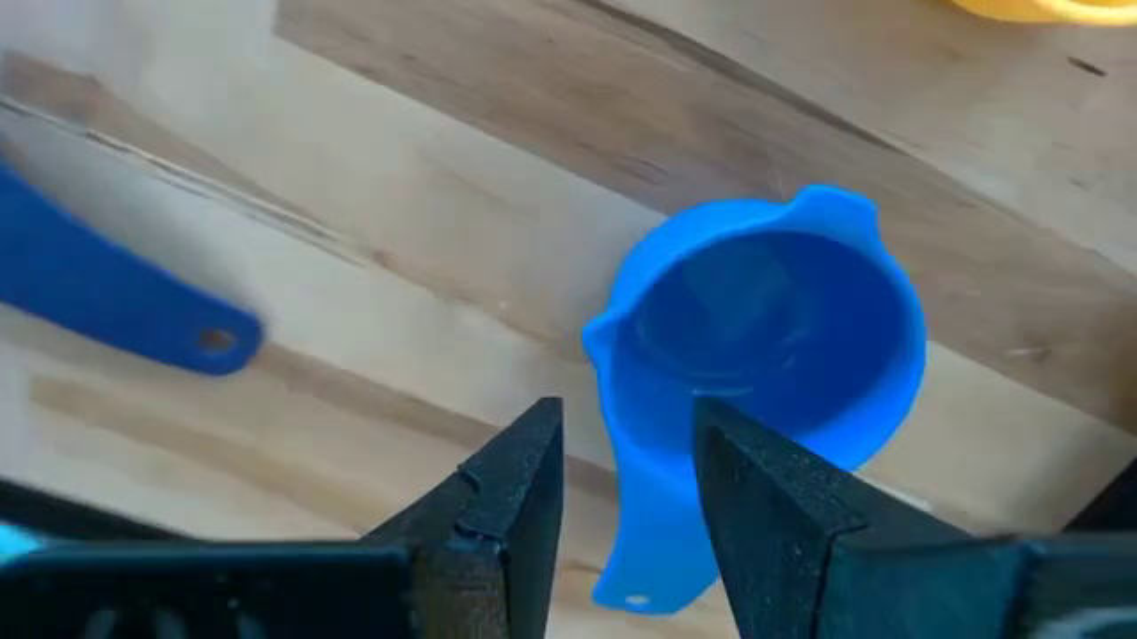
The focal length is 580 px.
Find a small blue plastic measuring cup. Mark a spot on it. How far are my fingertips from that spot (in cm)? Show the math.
Where the fingertips would meet: pixel (635, 419), depth ≈ 10.9 cm
Small blue plastic measuring cup: pixel (764, 338), depth ≈ 17.4 cm
Forward = object depth - fingertip depth = 17.4 - 10.9 = 6.5 cm
Right of the fingertips ≈ 4.6 cm
Down from the fingertips ≈ -1.3 cm
Straight-line distance = √(forward² + right² + down²) = √(6.5² + 4.6² + (-1.3)²) = 8.1 cm
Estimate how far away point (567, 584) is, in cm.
22.7
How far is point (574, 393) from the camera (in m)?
0.191
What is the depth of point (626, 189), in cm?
16.4
